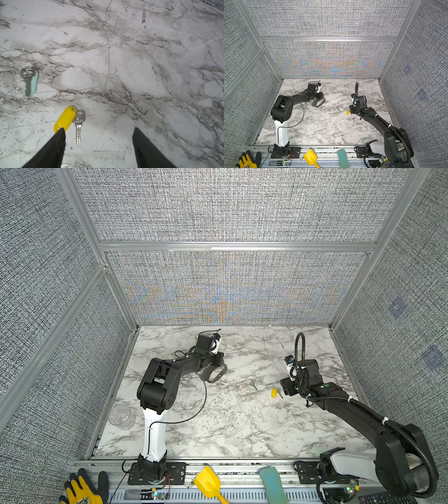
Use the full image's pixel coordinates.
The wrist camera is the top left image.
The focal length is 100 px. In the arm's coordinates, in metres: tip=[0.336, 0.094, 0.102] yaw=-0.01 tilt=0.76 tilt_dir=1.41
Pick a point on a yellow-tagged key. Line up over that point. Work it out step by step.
Yellow-tagged key: at (65, 119)
Spot straight below the gripper: (92, 121)
Offset right in the image: about -0.047 m
Offset up in the image: about 0.005 m
Image right, in the arm's axes = (cos(yaw), sin(yaw)) = (cos(-0.01), sin(-0.01)) = (1.000, -0.010)
Image up, in the arm's axes = (-sin(yaw), cos(yaw)) = (0.010, 1.000)
Move = offset right * image right + offset up * image up = -0.047 * (1.000, -0.010) + 0.005 * (0.010, 1.000) = (-0.047, 0.005) m
Target = tip + move = (0.336, 0.094) + (-0.047, 0.005) = (0.289, 0.099) m
Distance to move = sqrt((-0.047)^2 + 0.005^2) = 0.047 m
Lined up before moving (within 0.02 m)? 0.047 >= 0.02, so no
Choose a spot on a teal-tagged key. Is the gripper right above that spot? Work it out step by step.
Teal-tagged key: at (29, 80)
Spot straight below the gripper: (92, 121)
Offset right in the image: about -0.119 m
Offset up in the image: about 0.069 m
Image right, in the arm's axes = (cos(yaw), sin(yaw)) = (cos(-0.01), sin(-0.01)) = (1.000, -0.010)
Image up, in the arm's axes = (-sin(yaw), cos(yaw)) = (0.010, 1.000)
Move = offset right * image right + offset up * image up = -0.119 * (1.000, -0.010) + 0.069 * (0.010, 1.000) = (-0.118, 0.070) m
Target = tip + move = (0.336, 0.094) + (-0.118, 0.070) = (0.218, 0.164) m
Distance to move = sqrt((-0.118)^2 + 0.070^2) = 0.137 m
Lined up (within 0.02 m)? 0.137 >= 0.02, so no
